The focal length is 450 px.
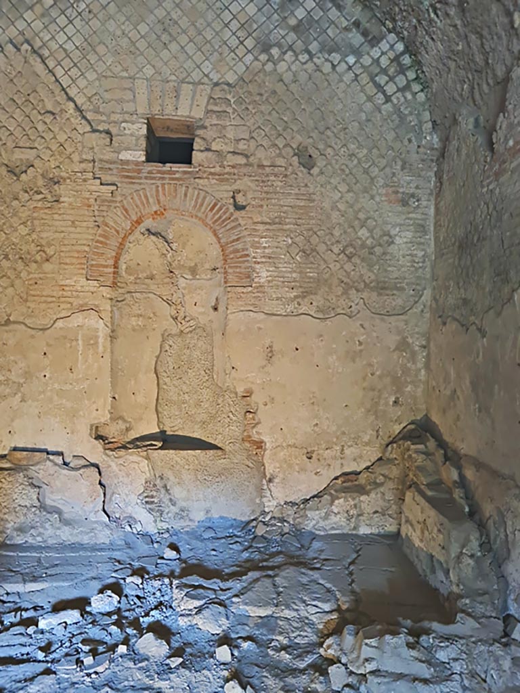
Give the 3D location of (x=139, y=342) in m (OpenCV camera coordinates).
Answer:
(-1.03, -0.03, 3.84)

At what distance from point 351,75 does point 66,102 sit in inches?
91.5

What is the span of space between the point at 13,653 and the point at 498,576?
9.22 ft

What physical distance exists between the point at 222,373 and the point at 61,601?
1.96 meters

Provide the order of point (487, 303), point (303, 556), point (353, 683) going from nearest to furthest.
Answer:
point (353, 683), point (487, 303), point (303, 556)

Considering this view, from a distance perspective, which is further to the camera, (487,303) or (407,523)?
(407,523)

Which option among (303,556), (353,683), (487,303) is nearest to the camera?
(353,683)

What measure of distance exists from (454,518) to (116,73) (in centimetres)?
415

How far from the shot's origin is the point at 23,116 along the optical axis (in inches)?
142

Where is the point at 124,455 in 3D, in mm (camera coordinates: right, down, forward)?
(-1105, 890, 3688)

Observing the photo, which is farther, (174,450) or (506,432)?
(174,450)

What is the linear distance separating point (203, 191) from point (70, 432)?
2.25 metres

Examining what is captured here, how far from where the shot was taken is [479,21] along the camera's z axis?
2797mm

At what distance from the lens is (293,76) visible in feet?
12.2

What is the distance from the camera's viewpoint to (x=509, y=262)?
2686mm

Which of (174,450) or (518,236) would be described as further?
(174,450)

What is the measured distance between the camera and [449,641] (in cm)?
241

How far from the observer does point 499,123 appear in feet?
9.26

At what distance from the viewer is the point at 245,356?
377 centimetres

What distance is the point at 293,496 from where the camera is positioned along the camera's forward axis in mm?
3836

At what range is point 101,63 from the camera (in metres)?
3.62

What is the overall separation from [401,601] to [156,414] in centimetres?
230

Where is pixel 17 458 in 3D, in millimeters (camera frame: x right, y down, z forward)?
(-1930, 893, 3613)
